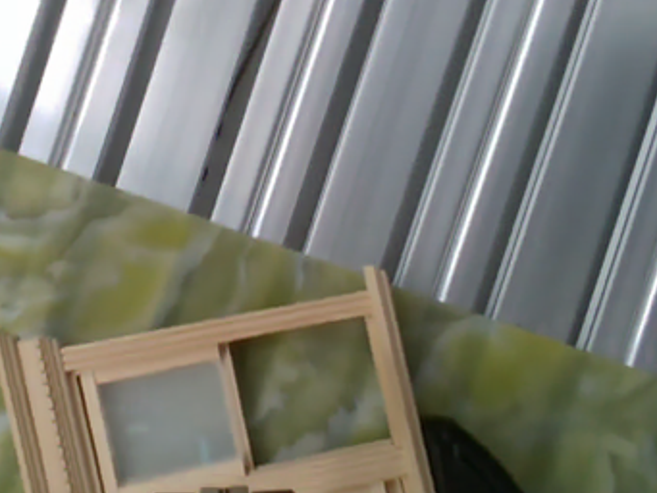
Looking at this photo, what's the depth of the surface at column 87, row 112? ~33.8 cm
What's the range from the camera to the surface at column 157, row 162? ~34.1 cm
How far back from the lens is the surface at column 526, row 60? ~36.1 cm
